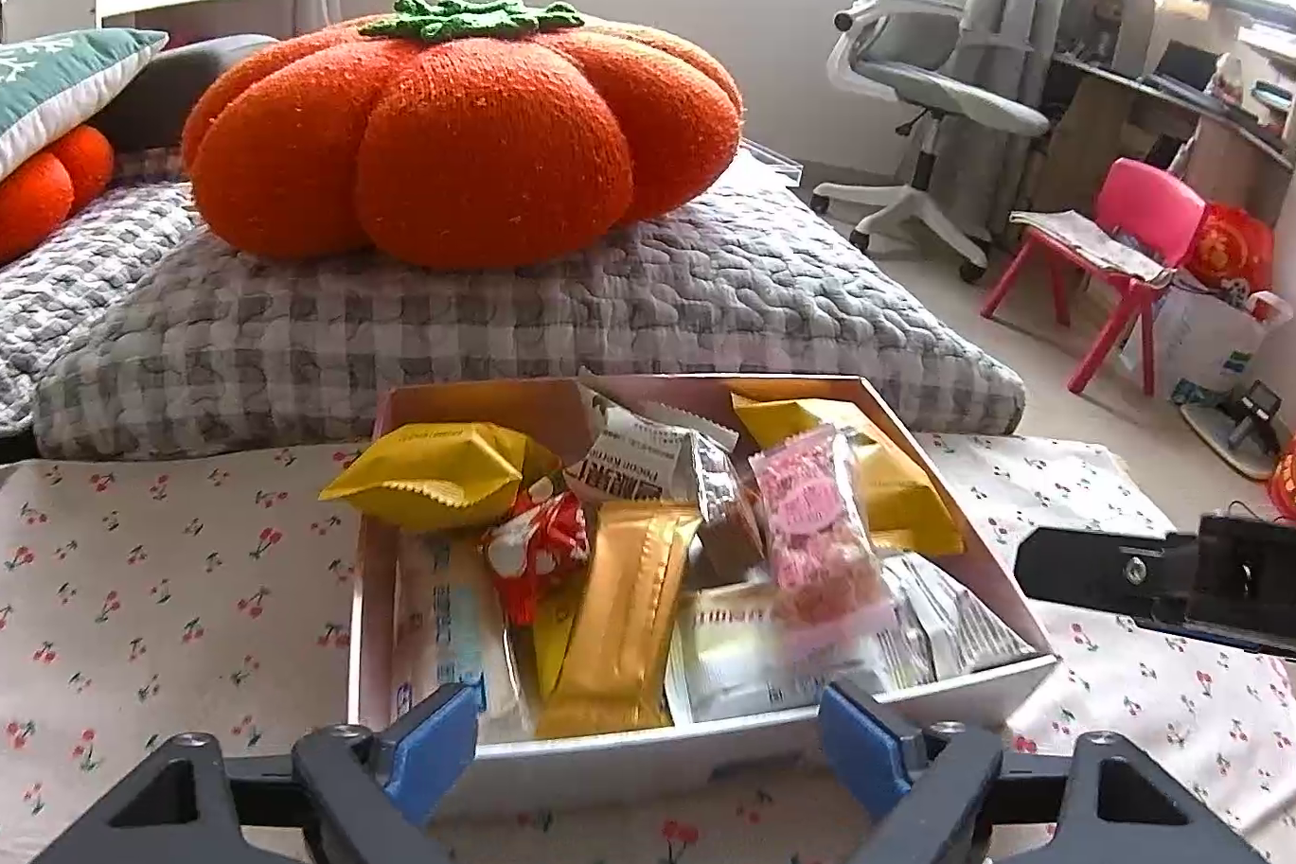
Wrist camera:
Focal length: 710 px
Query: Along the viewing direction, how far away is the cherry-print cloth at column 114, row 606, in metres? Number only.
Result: 0.257
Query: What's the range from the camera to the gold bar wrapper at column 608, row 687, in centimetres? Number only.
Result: 22.3
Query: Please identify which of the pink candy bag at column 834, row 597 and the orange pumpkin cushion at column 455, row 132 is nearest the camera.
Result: pink candy bag
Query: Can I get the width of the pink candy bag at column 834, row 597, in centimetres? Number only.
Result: 3.5
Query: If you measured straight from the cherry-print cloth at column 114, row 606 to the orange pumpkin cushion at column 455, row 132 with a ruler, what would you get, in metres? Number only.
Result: 0.273
